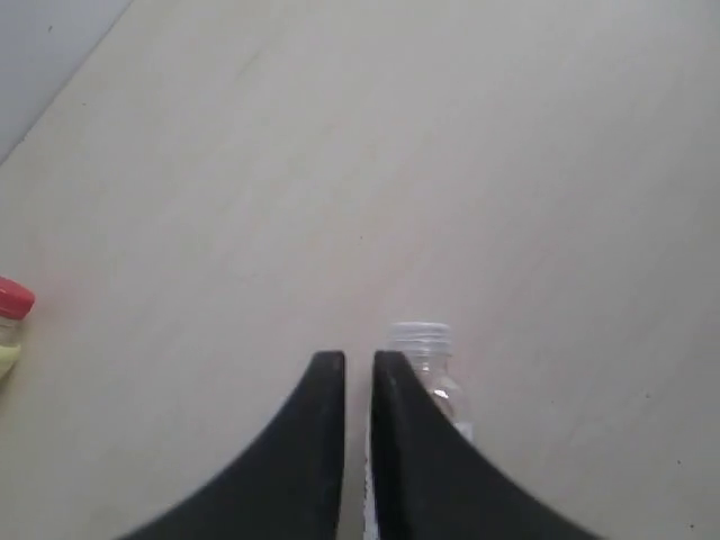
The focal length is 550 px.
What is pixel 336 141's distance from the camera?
0.42 meters

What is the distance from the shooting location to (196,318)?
0.41m

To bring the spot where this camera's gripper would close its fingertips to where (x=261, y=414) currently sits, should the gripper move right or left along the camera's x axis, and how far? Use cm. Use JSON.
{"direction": "left", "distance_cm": 6.9}

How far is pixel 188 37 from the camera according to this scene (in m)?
0.47

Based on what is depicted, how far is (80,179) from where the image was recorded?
46.1 cm

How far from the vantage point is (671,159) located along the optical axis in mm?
366

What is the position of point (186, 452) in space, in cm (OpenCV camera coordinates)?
(-12.0, 14.5, 38.9)

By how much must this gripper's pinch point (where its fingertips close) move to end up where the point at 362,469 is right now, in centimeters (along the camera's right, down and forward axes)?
(0.1, 11.4, 24.3)

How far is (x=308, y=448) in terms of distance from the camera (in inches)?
3.09

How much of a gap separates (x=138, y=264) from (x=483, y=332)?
0.26m

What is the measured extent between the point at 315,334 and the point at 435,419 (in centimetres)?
30.5

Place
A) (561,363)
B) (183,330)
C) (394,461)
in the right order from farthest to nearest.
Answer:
(183,330), (561,363), (394,461)

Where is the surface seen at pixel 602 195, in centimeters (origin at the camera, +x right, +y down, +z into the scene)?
(16.2, -3.3, 37.0)

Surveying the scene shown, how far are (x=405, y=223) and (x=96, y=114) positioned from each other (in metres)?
0.28

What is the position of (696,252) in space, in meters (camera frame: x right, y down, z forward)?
(0.212, 0.005, 0.351)

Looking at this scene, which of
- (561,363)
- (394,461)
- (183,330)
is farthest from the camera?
(183,330)

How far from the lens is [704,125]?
14.43 inches

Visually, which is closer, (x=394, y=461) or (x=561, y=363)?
(x=394, y=461)

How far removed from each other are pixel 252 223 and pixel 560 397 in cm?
24.5

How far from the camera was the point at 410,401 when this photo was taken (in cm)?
9.4

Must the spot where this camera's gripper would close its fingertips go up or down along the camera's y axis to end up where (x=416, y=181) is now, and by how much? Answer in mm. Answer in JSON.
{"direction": "up", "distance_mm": 78}

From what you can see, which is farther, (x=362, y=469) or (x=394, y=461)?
(x=362, y=469)

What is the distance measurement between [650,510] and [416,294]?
0.608 ft

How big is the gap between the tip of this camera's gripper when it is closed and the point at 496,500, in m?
0.06

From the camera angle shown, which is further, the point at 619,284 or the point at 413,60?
the point at 413,60

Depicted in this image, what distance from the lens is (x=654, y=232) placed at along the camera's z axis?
35.8cm

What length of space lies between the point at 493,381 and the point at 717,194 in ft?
0.61
